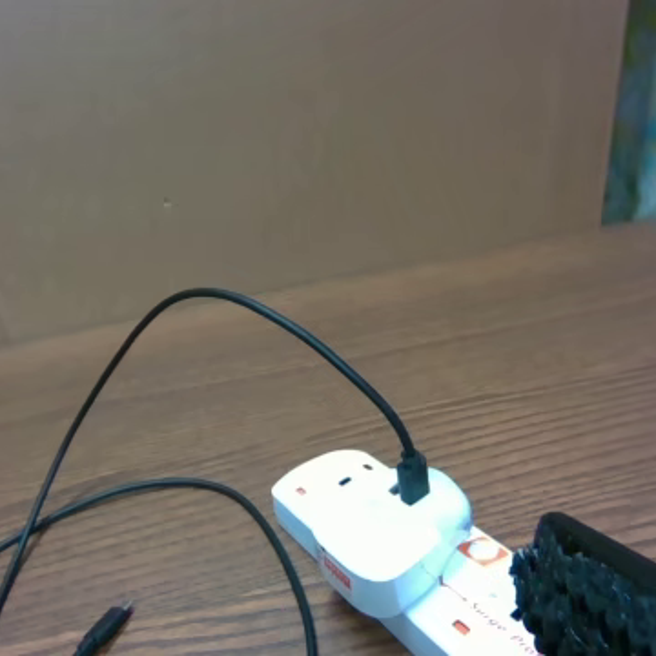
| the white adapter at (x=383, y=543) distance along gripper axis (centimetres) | 11.6 |
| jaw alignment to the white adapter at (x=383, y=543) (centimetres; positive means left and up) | [-5.7, -11.6] |
